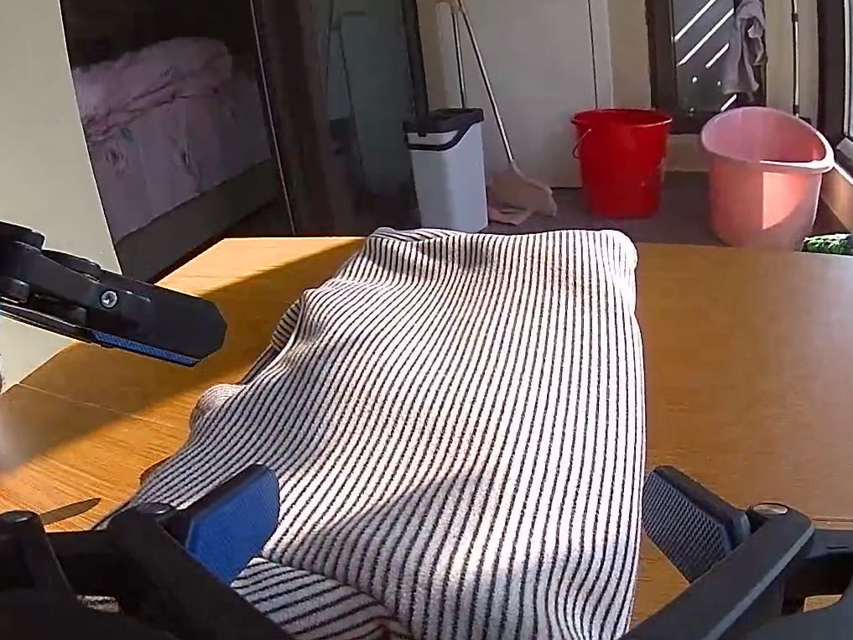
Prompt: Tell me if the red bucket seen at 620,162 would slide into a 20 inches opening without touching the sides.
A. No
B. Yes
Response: B.

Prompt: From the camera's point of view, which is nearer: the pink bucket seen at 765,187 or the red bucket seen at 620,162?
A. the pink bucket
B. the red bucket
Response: A.

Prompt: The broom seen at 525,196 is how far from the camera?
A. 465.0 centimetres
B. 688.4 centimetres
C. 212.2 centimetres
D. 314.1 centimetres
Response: C.

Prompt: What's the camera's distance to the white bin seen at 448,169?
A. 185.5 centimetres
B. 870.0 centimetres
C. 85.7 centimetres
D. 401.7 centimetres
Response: A.

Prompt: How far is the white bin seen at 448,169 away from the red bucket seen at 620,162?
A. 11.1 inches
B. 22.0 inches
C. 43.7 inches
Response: B.

